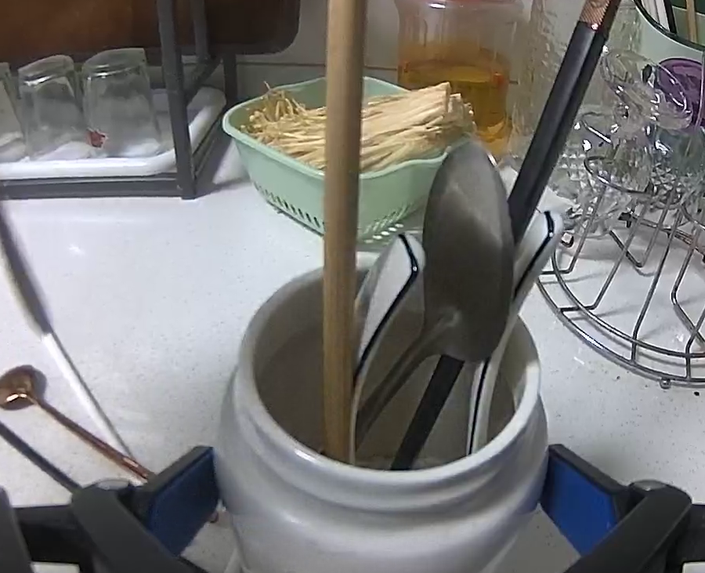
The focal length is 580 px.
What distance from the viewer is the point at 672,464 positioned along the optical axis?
0.797 ft

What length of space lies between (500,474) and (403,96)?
0.288 meters

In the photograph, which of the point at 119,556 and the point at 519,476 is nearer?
the point at 119,556

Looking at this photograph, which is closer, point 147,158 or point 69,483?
point 69,483

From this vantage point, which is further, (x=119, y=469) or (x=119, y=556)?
(x=119, y=469)

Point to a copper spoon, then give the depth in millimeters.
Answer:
(52,412), 256 millimeters

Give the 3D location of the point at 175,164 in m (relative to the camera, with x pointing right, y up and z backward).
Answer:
(-0.126, 0.087, -0.393)

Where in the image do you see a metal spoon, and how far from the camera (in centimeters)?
(464, 259), 11.1 centimeters

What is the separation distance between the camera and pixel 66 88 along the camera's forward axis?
41.3 centimetres

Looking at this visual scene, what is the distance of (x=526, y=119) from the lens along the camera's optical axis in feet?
1.427

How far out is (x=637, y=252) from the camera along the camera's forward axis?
0.368 meters

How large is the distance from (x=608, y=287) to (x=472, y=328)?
0.878 ft

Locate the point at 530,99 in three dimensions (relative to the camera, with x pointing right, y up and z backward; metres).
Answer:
(0.138, 0.147, -0.422)

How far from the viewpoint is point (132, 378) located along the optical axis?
28.0cm

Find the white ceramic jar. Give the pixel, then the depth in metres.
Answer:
(379, 523), 0.097 metres

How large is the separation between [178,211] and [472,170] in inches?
12.83

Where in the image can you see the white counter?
[148,270]

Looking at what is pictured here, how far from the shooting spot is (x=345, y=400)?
117mm

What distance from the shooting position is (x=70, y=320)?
0.311 m

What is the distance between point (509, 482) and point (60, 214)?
15.62 inches

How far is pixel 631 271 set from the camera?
0.357 m
